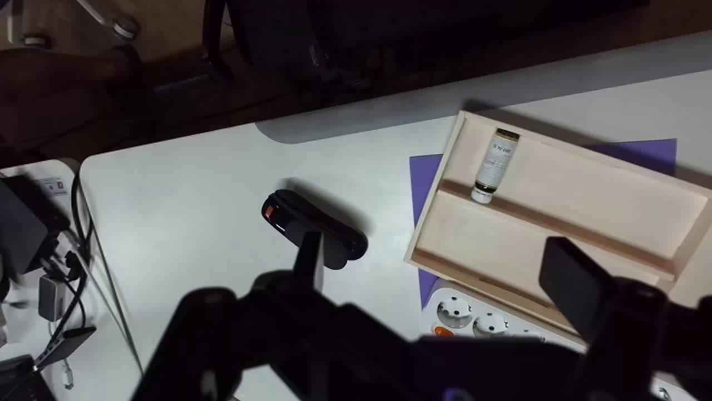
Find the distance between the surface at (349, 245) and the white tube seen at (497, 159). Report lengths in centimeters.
18.0
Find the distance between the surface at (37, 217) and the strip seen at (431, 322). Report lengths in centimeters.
57.4
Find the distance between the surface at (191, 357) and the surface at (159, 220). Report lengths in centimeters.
54.9
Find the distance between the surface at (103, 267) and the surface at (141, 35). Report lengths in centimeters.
107.9
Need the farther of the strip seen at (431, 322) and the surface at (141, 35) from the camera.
surface at (141, 35)
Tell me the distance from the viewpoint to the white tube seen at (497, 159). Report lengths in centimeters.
39.4
